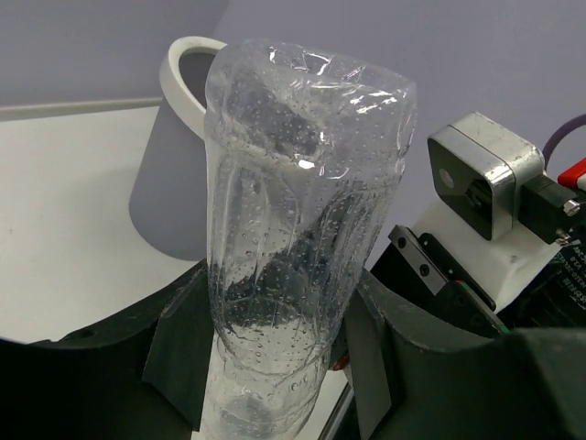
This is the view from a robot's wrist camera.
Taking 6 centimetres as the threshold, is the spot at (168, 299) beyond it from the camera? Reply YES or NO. YES.
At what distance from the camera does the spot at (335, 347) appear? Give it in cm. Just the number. 21.0
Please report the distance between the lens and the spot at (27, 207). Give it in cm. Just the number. 50.1
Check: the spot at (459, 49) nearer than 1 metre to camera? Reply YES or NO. YES.
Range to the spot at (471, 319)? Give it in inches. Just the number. 6.0
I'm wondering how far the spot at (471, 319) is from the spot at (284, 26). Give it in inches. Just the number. 29.3
